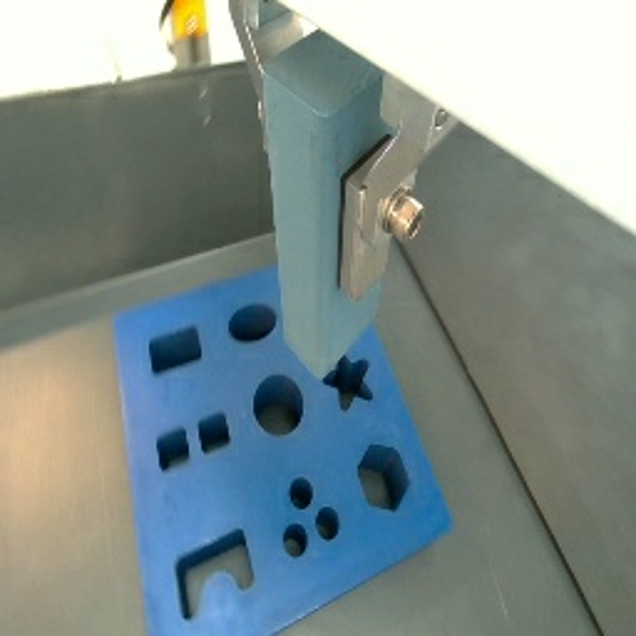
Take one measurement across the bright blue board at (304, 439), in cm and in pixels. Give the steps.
Actual size ~ 22.7 cm
Edges: (132, 493), (405, 408)
Apparent size = sqrt((405 - 132)**2 + (493 - 408)**2) = 286 px
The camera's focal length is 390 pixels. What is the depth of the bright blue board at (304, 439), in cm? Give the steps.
Depth = focal length * actual size / apparent size = 390 * 22.7 / 286 = 31.0 cm
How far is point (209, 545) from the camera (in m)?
0.28
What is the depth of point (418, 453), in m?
0.33
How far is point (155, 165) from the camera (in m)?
0.39
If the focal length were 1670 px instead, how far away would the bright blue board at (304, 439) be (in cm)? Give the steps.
Depth = focal length * actual size / apparent size = 1670 * 22.7 / 286 = 132.5 cm
